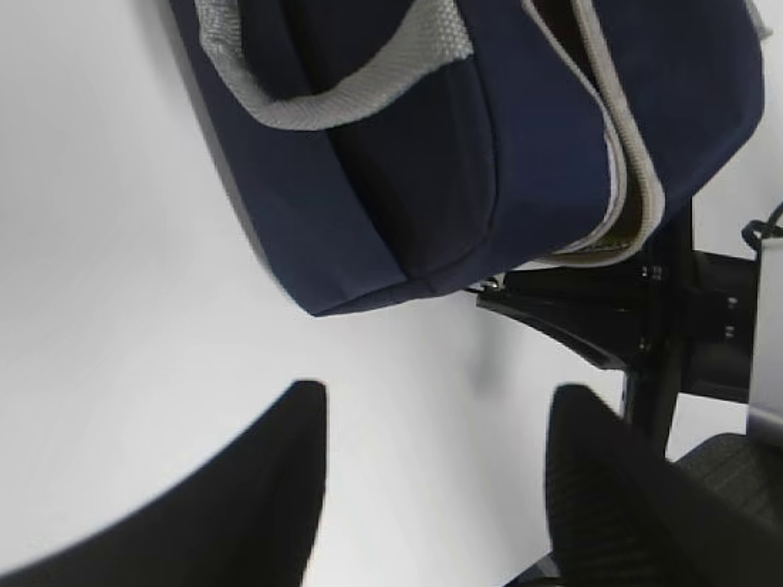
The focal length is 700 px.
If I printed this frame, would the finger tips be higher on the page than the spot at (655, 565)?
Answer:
Yes.
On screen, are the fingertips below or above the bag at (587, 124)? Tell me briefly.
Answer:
In the shot, the fingertips are below the bag at (587, 124).
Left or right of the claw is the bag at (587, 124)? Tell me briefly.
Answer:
The bag at (587, 124) lies to the gripper's right.
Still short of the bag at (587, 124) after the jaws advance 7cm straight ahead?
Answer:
Yes
